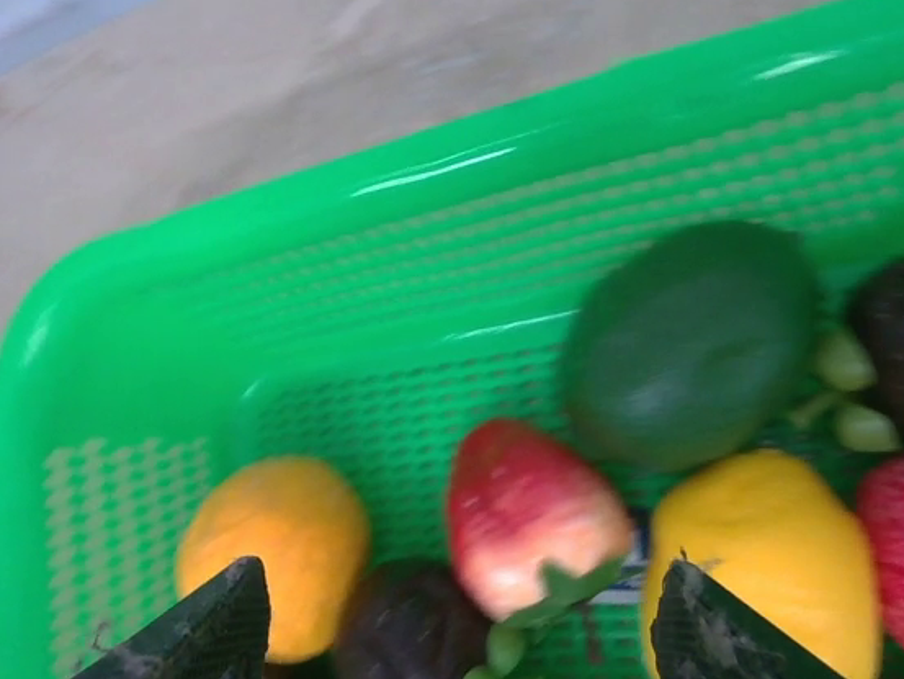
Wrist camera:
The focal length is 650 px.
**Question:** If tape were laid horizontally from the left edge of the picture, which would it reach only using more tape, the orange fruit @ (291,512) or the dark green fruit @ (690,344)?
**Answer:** The dark green fruit.

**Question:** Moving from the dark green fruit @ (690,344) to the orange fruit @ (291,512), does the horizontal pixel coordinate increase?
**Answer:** No.

